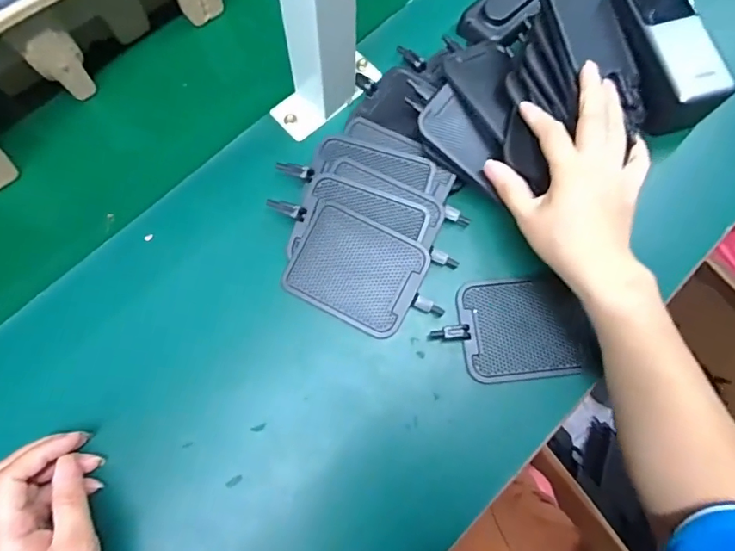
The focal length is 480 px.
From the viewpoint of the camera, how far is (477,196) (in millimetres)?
400

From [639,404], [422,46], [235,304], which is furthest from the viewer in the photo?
[422,46]

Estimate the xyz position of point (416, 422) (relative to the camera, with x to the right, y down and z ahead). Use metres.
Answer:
(0.036, 0.108, 0.354)

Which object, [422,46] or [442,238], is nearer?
[442,238]

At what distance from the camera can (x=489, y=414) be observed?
14.15 inches

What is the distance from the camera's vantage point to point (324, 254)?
38.0 centimetres

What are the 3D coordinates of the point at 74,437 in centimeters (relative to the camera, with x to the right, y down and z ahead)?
(-19.6, 10.9, 32.3)

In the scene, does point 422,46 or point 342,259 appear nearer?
point 342,259

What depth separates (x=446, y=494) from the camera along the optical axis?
340mm

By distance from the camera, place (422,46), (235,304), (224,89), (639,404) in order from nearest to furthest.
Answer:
(639,404), (235,304), (422,46), (224,89)

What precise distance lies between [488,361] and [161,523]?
0.26 meters

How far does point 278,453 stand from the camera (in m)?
0.35

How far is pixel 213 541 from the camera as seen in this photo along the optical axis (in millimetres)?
327

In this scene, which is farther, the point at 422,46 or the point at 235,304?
the point at 422,46

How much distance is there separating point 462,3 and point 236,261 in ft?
1.07

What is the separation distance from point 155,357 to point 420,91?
0.29m

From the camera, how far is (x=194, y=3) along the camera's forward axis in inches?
16.73

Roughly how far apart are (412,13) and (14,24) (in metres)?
0.32

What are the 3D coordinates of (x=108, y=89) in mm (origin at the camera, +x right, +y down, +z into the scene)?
(-232, -166, 432)

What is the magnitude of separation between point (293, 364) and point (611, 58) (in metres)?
0.36

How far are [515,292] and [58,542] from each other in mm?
349

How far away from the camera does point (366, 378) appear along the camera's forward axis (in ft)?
1.20

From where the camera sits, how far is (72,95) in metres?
0.41
